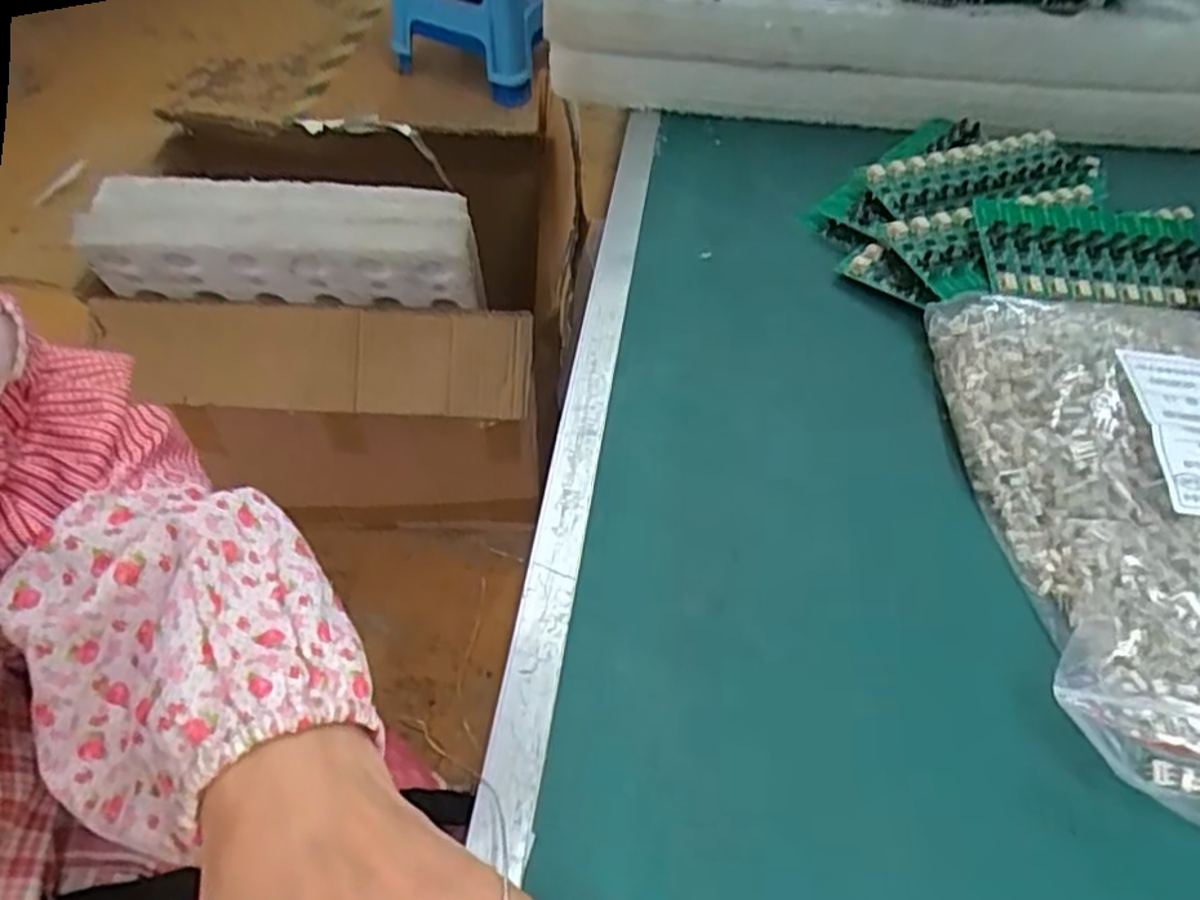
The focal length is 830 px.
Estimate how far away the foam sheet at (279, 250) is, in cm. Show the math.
Edge pixels: (72, 234), (478, 250)
Actual span ≈ 41.7 cm
Apparent span = √((478 - 72)² + (250 - 234)²) = 406 px
Depth = focal length · actual span / apparent span = 830 · 41.7 / 406 = 85.2 cm
